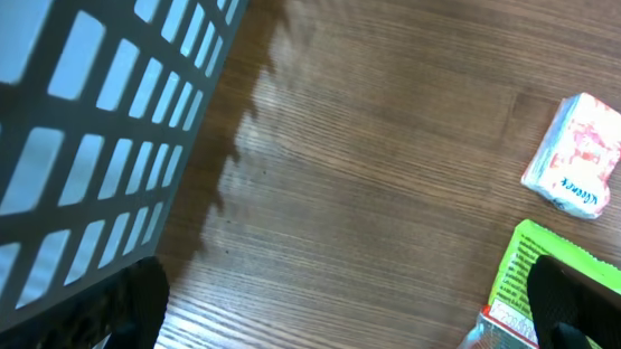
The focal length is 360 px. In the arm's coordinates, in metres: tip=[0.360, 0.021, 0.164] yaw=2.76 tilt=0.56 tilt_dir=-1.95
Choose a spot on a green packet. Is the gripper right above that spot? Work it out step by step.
Green packet: at (536, 242)
Where the gripper would land: (347, 217)
Gap right in the picture ≈ 0.133 m
Gap up in the picture ≈ -0.015 m
Picture right, in the arm's axes = (cos(yaw), sin(yaw)) = (cos(2.76), sin(2.76)) = (-0.928, 0.372)
Picture up, in the arm's axes = (-sin(yaw), cos(yaw)) = (-0.372, -0.928)
Move = gap right · picture right + gap up · picture up = 0.133 · (-0.928, 0.372) + (-0.015) · (-0.372, -0.928) = (-0.118, 0.063) m
New position = tip + move = (0.360, 0.021) + (-0.118, 0.063) = (0.242, 0.084) m
Distance to move = √((-0.118)² + 0.063²) = 0.134 m
Lined up (within 0.02 m)? 0.134 ≥ 0.02, so no
